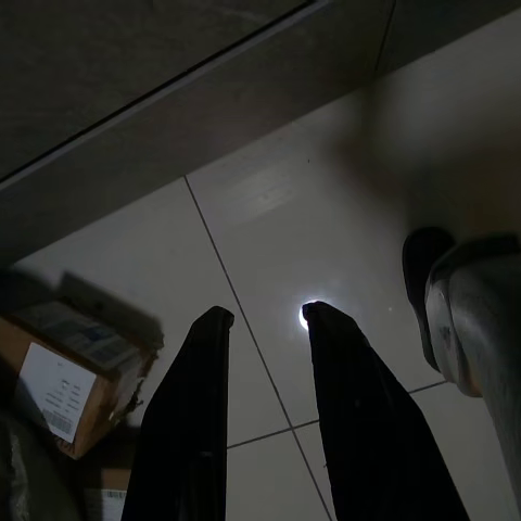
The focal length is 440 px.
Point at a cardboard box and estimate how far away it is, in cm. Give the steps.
Location: (72, 375)
Edge pixels: (32, 419), (86, 315)
Apparent size = sqrt((86 - 32)^2 + (419 - 315)^2) = 117 px
Actual size: about 16.4 cm
Distance from the camera = focal length * actual size / apparent size = 440 * 16.4 / 117 = 61.7 cm
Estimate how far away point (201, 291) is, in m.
0.713
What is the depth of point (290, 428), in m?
0.696
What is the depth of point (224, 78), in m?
0.344
